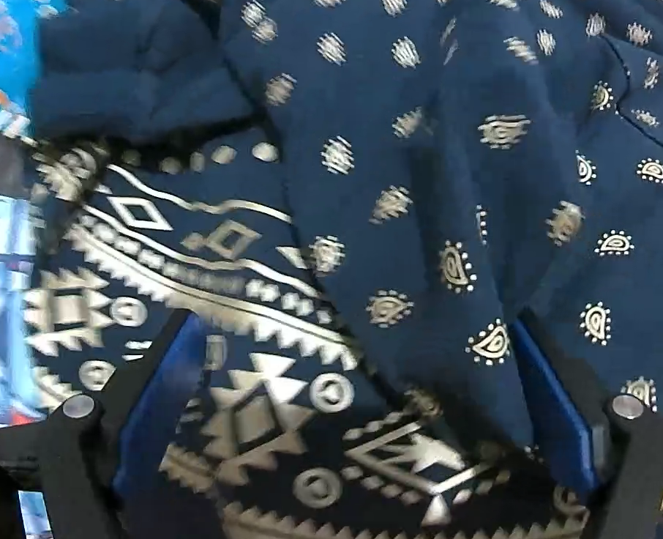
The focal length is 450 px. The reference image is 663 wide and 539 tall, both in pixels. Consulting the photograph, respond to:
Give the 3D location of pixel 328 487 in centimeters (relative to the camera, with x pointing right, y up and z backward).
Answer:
(-0.1, -6.0, -11.3)

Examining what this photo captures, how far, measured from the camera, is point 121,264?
166 millimetres

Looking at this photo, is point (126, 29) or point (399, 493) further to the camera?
point (126, 29)

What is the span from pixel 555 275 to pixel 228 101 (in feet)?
0.446

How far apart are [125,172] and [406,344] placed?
0.138 meters

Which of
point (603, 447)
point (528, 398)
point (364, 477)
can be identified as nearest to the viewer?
point (603, 447)

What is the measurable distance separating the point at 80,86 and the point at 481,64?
15.8 cm

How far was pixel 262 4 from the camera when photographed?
0.163 m

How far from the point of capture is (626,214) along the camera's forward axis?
11.7 centimetres

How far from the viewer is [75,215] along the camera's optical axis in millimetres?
162

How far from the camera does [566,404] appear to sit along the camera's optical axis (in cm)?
7.5

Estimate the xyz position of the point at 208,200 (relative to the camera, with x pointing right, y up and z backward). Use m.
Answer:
(-0.048, 0.026, -0.171)

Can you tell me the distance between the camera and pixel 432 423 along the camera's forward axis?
117mm

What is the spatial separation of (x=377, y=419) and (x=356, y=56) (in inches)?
4.74

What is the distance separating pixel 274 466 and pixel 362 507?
0.027m

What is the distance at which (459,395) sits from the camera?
0.346 ft

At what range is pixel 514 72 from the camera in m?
0.117

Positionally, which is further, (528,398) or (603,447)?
(528,398)

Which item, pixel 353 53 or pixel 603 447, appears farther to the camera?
pixel 353 53

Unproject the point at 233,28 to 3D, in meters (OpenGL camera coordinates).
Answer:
(-0.043, 0.100, -0.168)

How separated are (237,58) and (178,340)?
120mm

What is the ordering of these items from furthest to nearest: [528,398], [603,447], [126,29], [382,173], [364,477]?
[126,29] → [382,173] → [364,477] → [528,398] → [603,447]

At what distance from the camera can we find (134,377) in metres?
0.085
